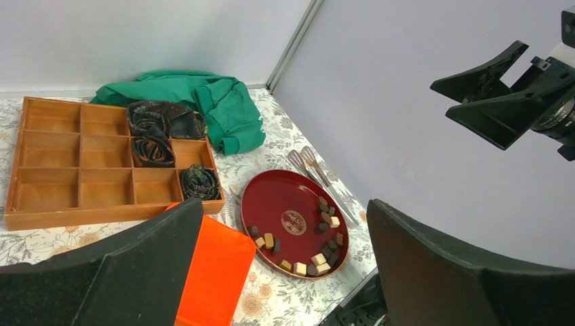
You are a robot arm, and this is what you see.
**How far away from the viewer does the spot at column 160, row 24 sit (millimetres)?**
683

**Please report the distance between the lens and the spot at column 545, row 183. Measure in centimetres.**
66.8

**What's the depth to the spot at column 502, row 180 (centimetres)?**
72.2

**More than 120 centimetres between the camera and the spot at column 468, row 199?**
no

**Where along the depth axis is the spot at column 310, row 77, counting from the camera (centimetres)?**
102.6

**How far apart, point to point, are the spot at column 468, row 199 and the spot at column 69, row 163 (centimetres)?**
93.7

